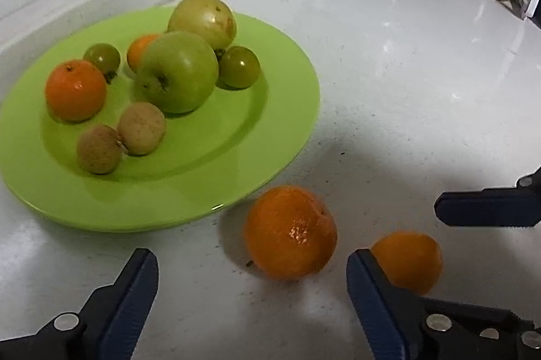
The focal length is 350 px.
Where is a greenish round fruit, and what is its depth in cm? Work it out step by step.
Pixel: (238, 66)
Edges: (224, 53), (253, 82)
Size in pixels = sqrt((253 - 224)^2 + (82 - 53)^2) = 41 px
Actual size ≈ 2.7 cm
Distance from the camera = focal length * actual size / size in pixels = 350 * 2.7 / 41 = 23.0 cm
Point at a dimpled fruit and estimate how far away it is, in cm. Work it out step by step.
Pixel: (141, 124)
Edges: (129, 152), (153, 104)
Size in pixels = sqrt((153 - 129)^2 + (152 - 104)^2) = 54 px
Actual size ≈ 3.0 cm
Distance from the camera = focal length * actual size / size in pixels = 350 * 3.0 / 54 = 19.4 cm
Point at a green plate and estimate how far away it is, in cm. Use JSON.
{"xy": [220, 152], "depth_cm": 19.3}
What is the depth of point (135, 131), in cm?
17.9
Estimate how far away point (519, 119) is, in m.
0.24
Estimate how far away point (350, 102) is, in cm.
23.8
